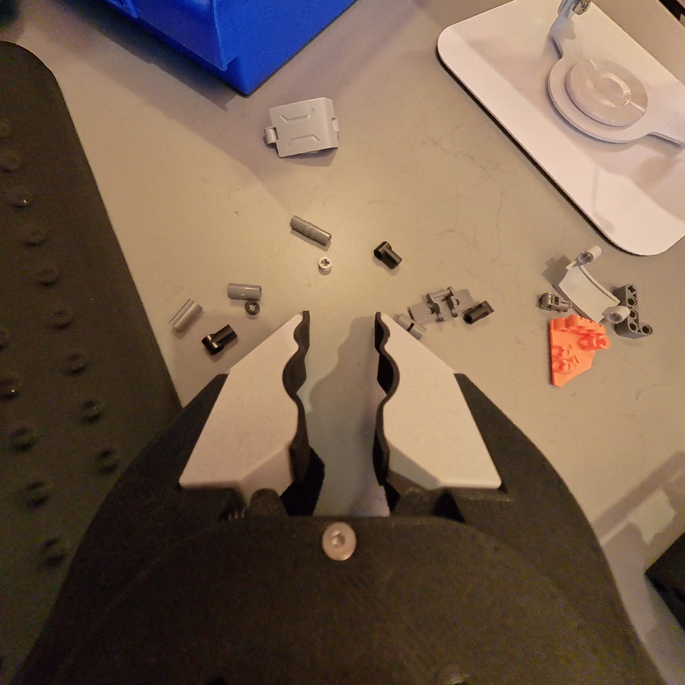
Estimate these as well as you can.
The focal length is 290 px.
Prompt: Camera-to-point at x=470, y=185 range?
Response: Roughly 19.1 centimetres

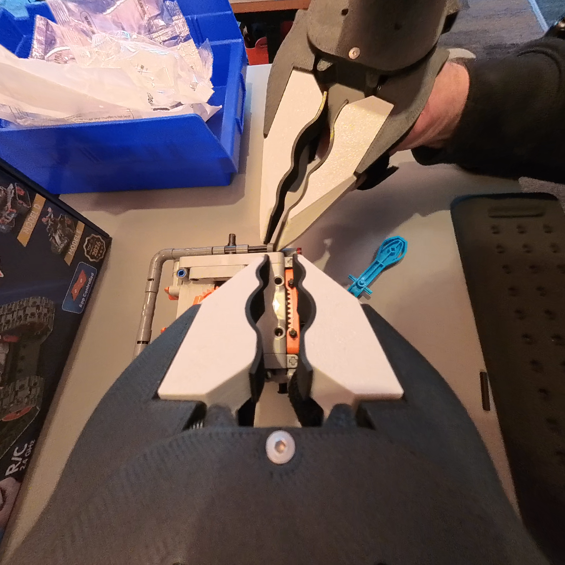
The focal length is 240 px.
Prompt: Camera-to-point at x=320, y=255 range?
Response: Roughly 26.6 centimetres

